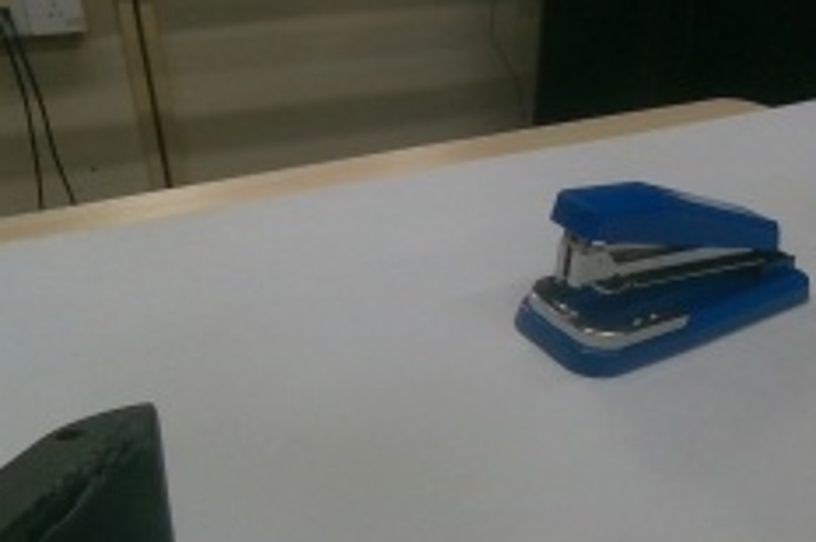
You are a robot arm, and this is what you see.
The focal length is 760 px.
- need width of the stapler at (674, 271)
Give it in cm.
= 7.0
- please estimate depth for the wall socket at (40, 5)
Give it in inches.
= 48.1
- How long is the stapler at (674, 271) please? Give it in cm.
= 11.4
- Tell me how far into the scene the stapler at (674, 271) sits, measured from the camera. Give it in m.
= 0.306
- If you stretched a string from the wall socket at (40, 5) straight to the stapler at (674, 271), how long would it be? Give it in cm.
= 131.0
